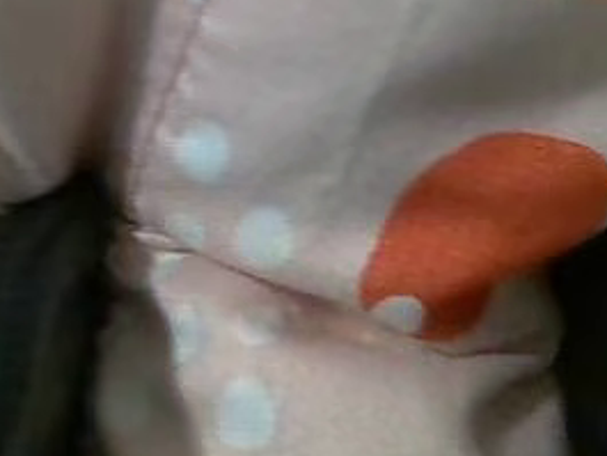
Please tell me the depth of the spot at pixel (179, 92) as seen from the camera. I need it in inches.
From where the picture was taken, the spot at pixel (179, 92) is about 3.1 in away.
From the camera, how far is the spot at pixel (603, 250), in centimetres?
In this image, the depth of the spot at pixel (603, 250) is roughly 8.6 cm.
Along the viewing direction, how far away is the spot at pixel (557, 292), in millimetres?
The spot at pixel (557, 292) has a depth from the camera of 92 mm.
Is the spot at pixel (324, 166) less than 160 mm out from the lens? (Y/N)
Y
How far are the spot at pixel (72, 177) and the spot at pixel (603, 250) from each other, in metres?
Straight-line distance, the spot at pixel (72, 177) to the spot at pixel (603, 250): 0.049 m.
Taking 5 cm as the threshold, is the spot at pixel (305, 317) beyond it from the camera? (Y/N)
Y
